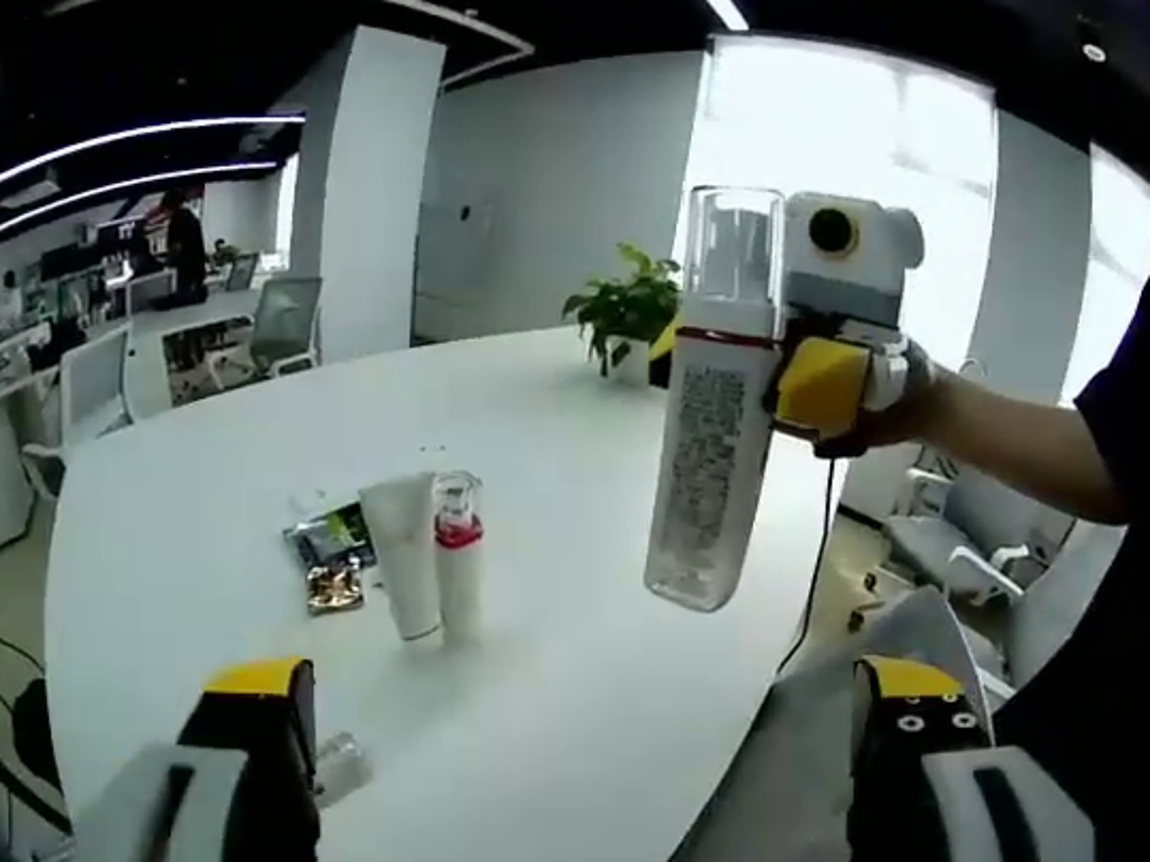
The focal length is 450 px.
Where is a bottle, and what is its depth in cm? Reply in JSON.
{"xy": [730, 333], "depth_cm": 10.5}
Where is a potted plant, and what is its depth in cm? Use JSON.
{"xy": [626, 312], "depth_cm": 105.7}
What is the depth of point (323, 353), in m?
2.502
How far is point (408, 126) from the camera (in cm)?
217.5
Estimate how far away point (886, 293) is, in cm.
16.7
